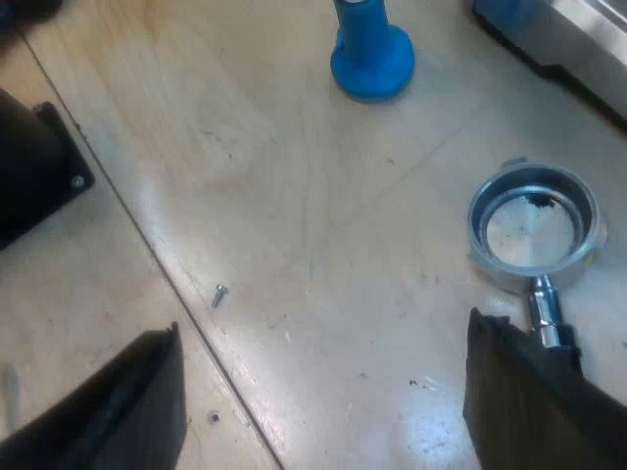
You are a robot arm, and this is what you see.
Where along the depth axis is the table seen at 294,196, counting from the camera? Use centimeters. Roughly is fine. Digits only. -> 36
Length of the straight line joining the table seen at 294,196 and point 448,301? Use centimeters. Roughly is fine. Digits only. -> 11
Tell me the distance between the camera and point 393,416. Use centimeters. Roughly is fine. Digits only. -> 31
Say the depth of point 499,141. Use centimeters. Roughly is fine. Digits only. -> 34
Point 443,343 and point 556,71: distance? Use centimeters. Roughly is fine. Digits only. -> 17
Say the depth of point 291,150. Use centimeters. Roughly is fine. Digits only. -> 37
